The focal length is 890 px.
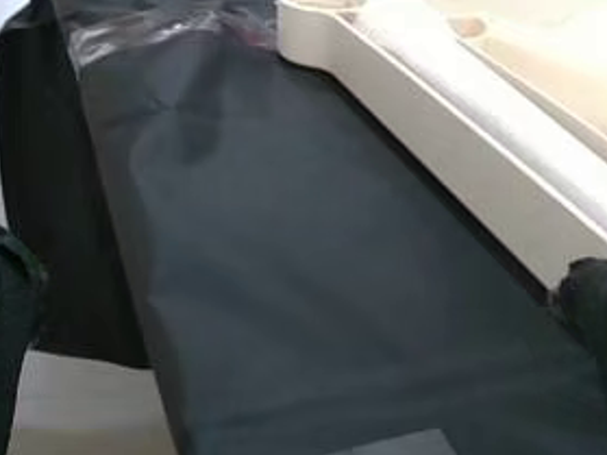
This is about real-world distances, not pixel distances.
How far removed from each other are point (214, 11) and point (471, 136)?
0.838 feet

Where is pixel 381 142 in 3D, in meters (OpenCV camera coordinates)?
(0.037, -0.041, 0.430)

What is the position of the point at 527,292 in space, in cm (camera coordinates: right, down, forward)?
(8.2, 2.3, 33.4)

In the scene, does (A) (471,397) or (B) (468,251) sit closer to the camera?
(A) (471,397)

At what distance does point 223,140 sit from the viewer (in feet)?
1.393

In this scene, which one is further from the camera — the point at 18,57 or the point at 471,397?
the point at 18,57

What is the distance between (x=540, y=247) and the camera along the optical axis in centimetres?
33.5

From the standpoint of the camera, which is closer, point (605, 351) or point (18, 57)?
point (605, 351)

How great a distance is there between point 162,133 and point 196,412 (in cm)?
18.9

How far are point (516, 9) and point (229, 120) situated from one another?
20.1 centimetres

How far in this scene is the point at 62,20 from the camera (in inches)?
22.60

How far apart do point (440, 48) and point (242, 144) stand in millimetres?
108

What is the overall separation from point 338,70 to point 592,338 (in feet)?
1.299

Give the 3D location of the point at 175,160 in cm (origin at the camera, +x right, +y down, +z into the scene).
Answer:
(-5.9, -3.1, 40.6)

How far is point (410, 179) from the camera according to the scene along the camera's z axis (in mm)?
402

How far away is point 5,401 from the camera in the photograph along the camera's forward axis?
9.0cm

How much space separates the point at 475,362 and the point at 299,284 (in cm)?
7.0

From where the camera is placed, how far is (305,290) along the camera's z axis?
0.328 metres

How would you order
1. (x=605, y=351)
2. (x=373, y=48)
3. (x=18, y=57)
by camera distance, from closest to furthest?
(x=605, y=351), (x=373, y=48), (x=18, y=57)

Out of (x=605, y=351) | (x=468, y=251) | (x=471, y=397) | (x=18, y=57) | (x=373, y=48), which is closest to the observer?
(x=605, y=351)

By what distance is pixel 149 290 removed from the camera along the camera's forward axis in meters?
0.325

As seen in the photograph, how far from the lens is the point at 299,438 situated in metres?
0.266

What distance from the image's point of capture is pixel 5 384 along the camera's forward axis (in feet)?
0.296
